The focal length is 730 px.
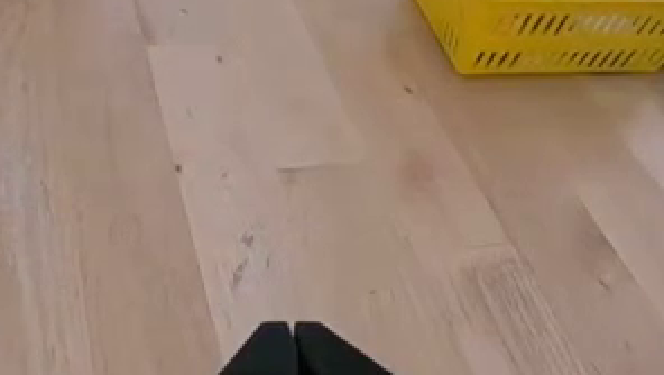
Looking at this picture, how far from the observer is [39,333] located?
0.839ft

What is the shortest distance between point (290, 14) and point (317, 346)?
0.36 m

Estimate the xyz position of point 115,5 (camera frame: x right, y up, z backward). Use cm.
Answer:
(-12.1, 10.2, -40.2)

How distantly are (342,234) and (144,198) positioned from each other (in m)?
0.09

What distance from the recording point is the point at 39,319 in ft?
0.85

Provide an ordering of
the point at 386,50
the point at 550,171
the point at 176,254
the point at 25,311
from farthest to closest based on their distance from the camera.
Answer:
the point at 386,50 → the point at 550,171 → the point at 176,254 → the point at 25,311

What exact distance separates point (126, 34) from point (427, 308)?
21.5 centimetres

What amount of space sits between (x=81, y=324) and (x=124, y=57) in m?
0.16

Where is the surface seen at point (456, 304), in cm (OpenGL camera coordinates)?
(5.0, -4.8, -31.0)

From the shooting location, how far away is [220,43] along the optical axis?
1.306 feet

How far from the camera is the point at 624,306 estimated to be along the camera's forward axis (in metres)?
0.33

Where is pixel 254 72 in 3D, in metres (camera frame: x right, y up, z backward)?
(-0.041, 0.060, -0.385)

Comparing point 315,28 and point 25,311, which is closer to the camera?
point 25,311

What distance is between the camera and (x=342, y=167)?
35.0cm

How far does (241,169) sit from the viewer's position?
1.100 feet

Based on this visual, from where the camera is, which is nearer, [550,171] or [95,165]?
[95,165]

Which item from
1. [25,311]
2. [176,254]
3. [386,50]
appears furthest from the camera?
[386,50]

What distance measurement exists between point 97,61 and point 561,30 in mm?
240

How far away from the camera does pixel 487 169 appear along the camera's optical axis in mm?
370

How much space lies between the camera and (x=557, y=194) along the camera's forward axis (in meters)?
0.37

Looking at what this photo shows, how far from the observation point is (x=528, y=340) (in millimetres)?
305

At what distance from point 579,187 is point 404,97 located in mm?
96

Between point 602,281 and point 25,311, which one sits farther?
point 602,281
